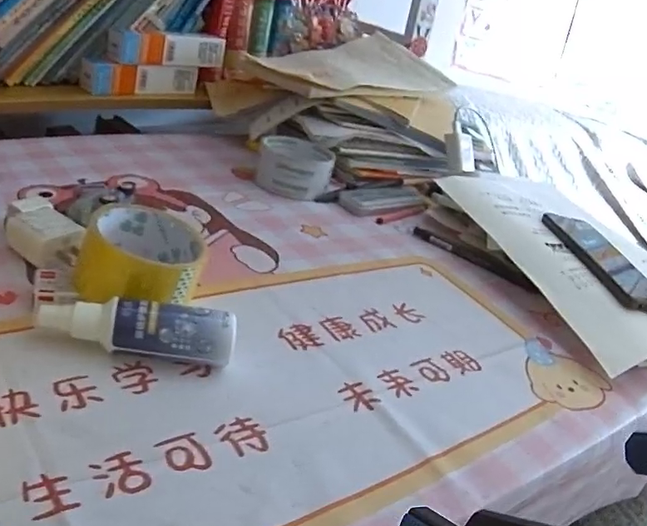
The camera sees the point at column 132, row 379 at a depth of 0.34 m.
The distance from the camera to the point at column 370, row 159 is 0.73 m.
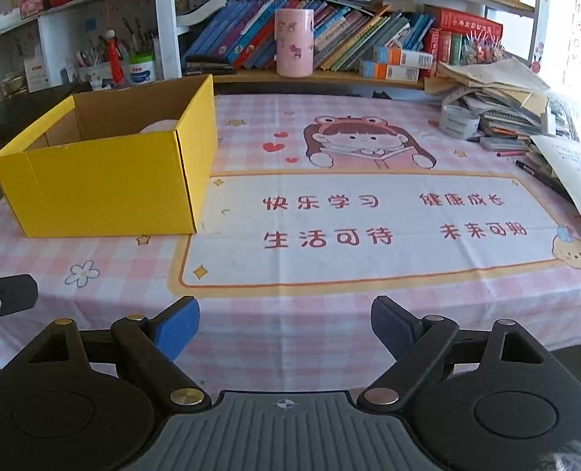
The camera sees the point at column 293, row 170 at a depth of 0.44 m.
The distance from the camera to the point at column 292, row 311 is 0.27 m.
